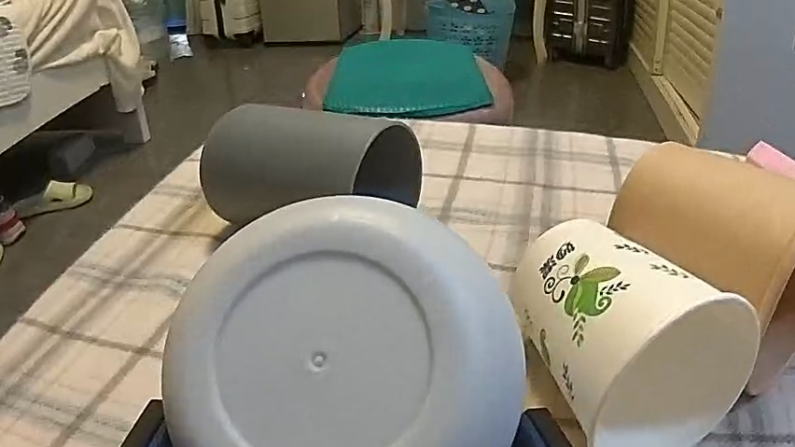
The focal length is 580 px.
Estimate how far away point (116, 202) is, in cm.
144.3
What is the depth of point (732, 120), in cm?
113.7
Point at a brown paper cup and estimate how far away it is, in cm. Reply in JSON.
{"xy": [733, 242], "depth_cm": 17.0}
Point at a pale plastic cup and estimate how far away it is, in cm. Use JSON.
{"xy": [341, 372], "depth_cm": 9.5}
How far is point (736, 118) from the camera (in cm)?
113.0
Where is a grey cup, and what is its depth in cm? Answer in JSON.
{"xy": [295, 176], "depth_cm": 26.4}
